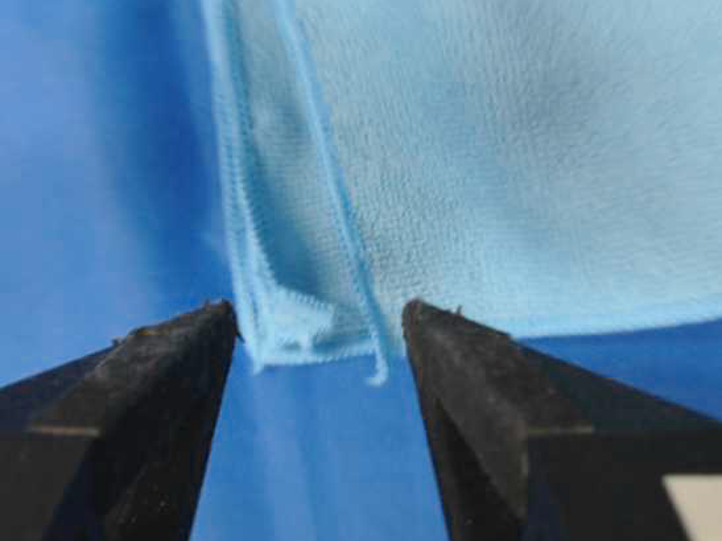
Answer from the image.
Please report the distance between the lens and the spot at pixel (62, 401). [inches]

3.6 inches

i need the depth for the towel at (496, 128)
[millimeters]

224 millimeters

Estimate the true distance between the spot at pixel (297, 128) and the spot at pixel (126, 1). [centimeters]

6.4 centimeters

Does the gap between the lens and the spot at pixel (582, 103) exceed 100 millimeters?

yes

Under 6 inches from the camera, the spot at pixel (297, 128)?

no

